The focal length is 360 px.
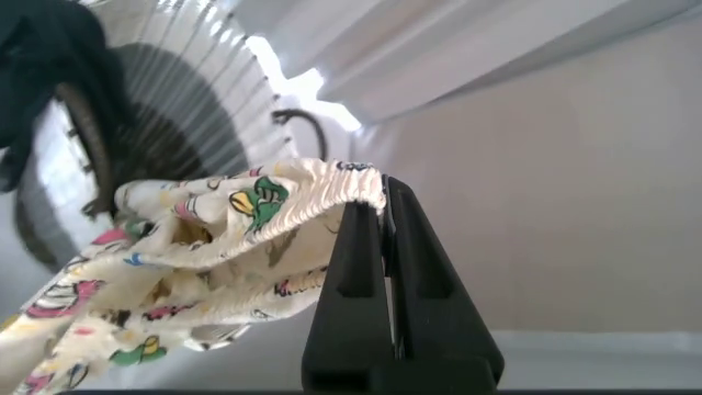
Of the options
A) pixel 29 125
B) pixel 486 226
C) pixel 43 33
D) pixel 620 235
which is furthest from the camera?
pixel 486 226

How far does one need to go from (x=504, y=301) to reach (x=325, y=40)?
88.0 cm

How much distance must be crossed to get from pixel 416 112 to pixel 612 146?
61.1 cm

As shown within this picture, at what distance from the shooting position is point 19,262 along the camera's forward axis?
2.072ft

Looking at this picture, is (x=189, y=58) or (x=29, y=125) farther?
(x=189, y=58)

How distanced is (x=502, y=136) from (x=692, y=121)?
1.376 feet

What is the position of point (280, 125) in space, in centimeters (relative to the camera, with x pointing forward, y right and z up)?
(58.8, -11.2, 11.5)

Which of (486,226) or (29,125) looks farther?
(486,226)

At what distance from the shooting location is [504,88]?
3.678 ft

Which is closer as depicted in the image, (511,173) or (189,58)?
(189,58)

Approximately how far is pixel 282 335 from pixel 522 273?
678 millimetres

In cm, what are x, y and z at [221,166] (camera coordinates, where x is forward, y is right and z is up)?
(74.8, -26.8, 6.1)

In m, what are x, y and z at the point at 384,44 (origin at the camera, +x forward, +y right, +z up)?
(1.053, 0.107, 0.448)

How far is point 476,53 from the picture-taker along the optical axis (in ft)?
3.439

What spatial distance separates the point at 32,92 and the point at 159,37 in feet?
0.987

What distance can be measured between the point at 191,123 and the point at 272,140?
9.67 inches

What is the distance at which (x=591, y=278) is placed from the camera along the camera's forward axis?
811 millimetres

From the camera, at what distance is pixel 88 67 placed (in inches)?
13.81

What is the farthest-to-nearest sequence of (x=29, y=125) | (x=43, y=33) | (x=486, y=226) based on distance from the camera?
(x=486, y=226)
(x=29, y=125)
(x=43, y=33)

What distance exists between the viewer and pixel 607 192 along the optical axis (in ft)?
2.795

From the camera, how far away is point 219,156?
74.0cm

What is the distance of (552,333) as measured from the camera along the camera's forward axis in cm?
82.1

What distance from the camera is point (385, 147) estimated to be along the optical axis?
4.325 ft
